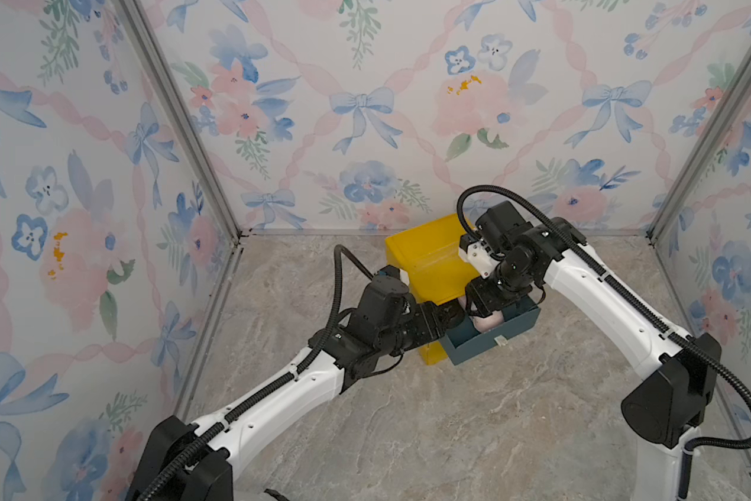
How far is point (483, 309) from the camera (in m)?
0.749
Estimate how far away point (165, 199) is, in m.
0.951
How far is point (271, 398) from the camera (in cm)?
49.6
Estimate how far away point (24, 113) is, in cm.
59.3
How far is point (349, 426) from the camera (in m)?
0.896
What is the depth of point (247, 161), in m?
1.097
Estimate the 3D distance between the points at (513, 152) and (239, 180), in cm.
70.2
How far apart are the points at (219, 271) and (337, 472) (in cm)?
67.0
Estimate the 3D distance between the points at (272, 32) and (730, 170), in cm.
102.3
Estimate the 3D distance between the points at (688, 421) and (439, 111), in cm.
77.5
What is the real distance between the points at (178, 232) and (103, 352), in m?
0.344
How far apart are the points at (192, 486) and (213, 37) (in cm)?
83.4
